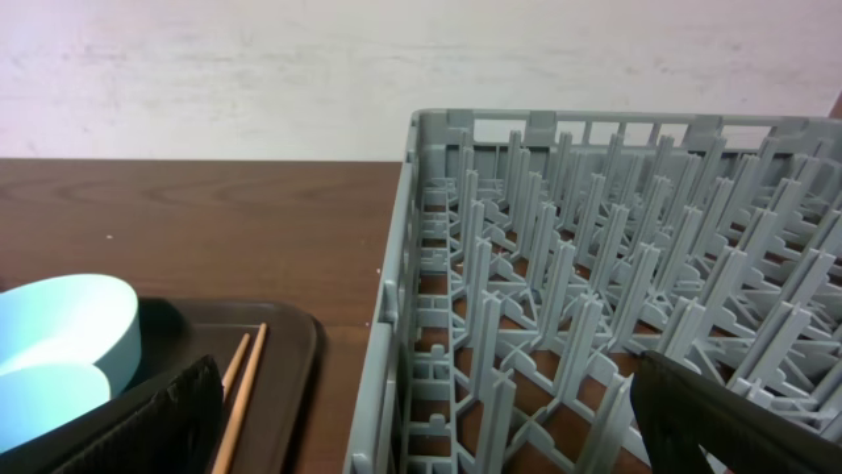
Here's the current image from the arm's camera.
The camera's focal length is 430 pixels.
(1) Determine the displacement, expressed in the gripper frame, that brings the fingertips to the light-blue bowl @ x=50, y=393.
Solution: Left: 168 millimetres; down: 75 millimetres; forward: 73 millimetres.
